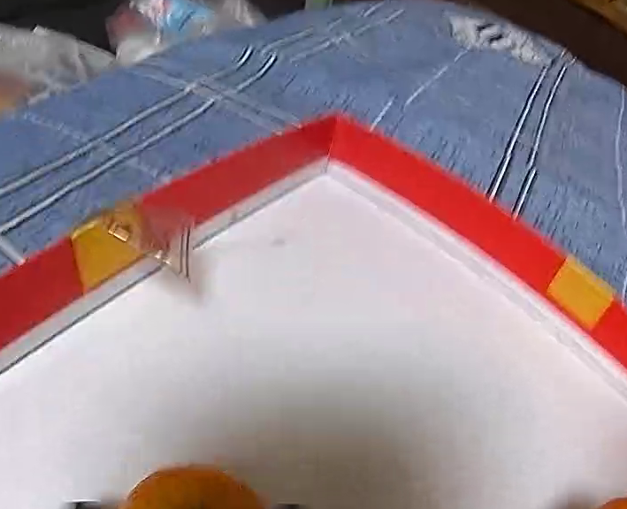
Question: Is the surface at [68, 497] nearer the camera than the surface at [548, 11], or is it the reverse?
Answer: The surface at [68, 497] is closest.

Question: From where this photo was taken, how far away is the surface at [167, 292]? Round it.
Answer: The depth is 17 centimetres.

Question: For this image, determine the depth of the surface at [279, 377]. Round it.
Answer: 15 centimetres or so.

